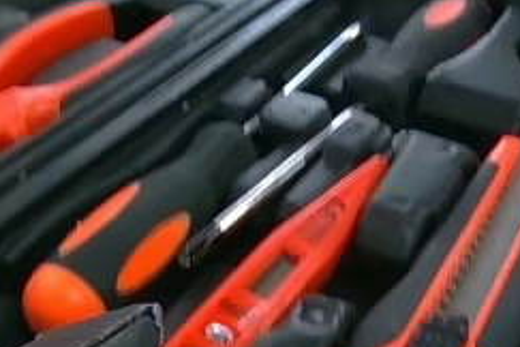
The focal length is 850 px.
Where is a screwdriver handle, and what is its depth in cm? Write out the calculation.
Position in the image: (133, 234)
Endpoints: (108, 199), (171, 263)
Size in pixels = sqrt((171 - 108)^2 + (263 - 199)^2) = 90 px
Physical size ≈ 2.3 cm
Distance from the camera = focal length * physical size / size in pixels = 850 * 2.3 / 90 = 21.7 cm
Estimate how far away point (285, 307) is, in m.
0.203
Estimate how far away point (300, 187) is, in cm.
24.1
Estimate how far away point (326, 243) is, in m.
0.219
